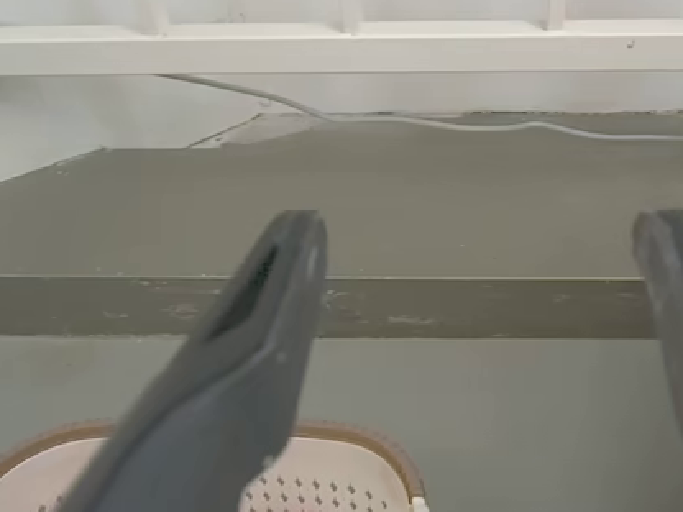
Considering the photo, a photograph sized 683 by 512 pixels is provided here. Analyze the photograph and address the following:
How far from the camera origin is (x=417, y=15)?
1.00 meters

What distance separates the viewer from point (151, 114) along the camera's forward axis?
1.05 meters

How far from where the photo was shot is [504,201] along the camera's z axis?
84.7 centimetres

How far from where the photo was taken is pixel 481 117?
39.63 inches

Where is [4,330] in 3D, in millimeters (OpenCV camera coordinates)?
(-336, 72, 877)

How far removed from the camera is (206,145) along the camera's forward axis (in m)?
1.08

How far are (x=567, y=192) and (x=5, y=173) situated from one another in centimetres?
64.8

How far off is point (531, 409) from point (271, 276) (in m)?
0.65

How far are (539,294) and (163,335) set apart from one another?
0.37m

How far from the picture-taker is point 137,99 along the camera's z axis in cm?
103.0

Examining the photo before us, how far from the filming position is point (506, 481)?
650 millimetres

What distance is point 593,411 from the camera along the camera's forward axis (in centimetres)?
69.1

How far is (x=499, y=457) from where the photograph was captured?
67.1 cm

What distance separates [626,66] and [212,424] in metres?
0.74

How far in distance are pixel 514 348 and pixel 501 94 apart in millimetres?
390

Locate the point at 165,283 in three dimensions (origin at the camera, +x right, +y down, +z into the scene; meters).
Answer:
(-0.165, 0.023, 0.807)

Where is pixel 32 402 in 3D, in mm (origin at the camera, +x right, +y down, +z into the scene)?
(-280, 132, 802)

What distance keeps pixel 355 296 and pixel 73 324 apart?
0.29 metres
